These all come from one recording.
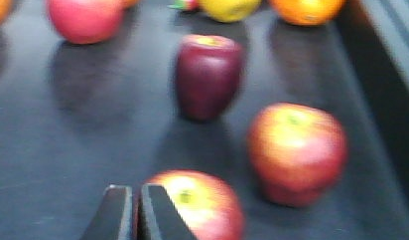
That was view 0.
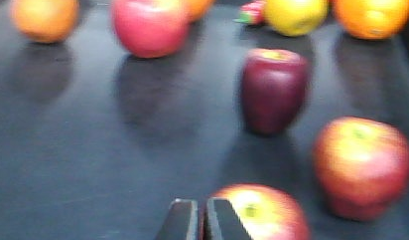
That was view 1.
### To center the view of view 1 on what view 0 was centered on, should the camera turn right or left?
Right

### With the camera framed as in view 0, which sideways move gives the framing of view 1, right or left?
Left

